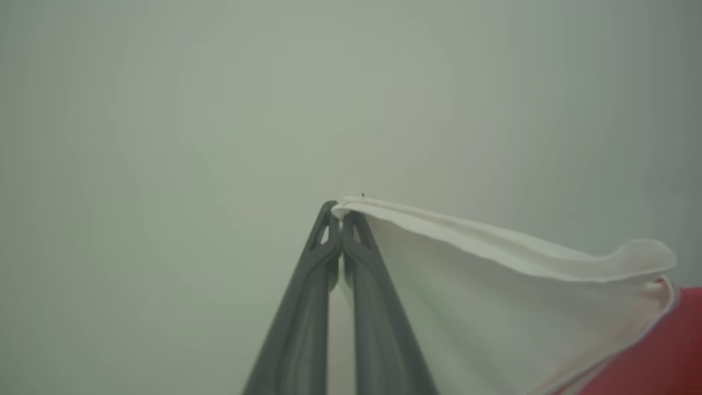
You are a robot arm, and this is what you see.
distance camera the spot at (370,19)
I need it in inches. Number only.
14.7
